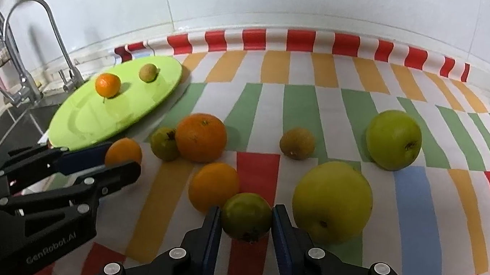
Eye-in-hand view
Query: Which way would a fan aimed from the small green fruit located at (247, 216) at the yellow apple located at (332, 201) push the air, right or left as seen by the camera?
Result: right
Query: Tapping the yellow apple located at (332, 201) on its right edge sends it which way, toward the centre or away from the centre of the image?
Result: toward the centre
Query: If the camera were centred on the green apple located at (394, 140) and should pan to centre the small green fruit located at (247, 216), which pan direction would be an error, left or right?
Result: right
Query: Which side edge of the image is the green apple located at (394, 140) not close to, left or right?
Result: left
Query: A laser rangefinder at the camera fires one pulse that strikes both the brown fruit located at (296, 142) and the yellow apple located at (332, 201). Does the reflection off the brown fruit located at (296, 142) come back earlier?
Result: no
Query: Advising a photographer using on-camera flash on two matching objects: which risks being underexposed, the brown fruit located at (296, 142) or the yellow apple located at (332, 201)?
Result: the brown fruit
